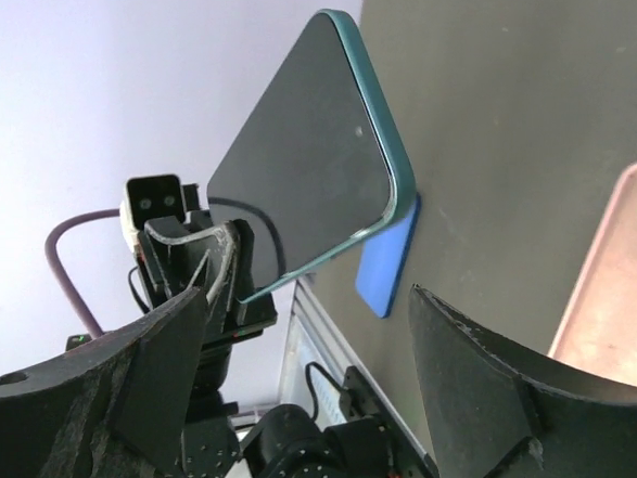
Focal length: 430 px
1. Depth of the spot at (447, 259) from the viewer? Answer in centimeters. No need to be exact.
38 cm.
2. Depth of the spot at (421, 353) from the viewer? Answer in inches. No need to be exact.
5 in.
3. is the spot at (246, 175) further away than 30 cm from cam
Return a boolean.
False
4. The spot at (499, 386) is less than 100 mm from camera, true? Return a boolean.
True
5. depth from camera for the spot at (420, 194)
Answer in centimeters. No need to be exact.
41 cm.
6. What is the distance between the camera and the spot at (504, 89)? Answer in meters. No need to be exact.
0.32 m.
